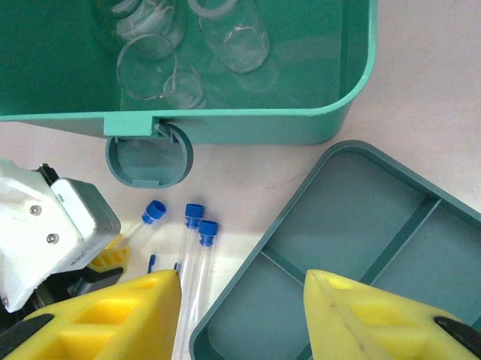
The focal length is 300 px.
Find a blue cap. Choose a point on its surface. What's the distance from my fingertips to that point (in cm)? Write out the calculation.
Where the fingertips would meet: pixel (243, 285), depth ≈ 9.4 cm
Blue cap: pixel (155, 210), depth ≈ 26.0 cm
Forward = object depth − fingertip depth = 26.0 − 9.4 = 16.6 cm
Right of the fingertips ≈ -7.4 cm
Down from the fingertips ≈ -0.7 cm
Straight-line distance = √(forward² + right² + down²) = √(16.6² + (-7.4)² + (-0.7)²) = 18.2 cm
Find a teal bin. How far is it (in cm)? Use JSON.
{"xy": [58, 85], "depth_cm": 22.7}
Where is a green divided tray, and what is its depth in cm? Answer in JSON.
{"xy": [364, 220], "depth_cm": 22.4}
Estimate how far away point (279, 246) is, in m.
0.241
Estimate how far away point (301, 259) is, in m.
0.236
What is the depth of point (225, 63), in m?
0.251
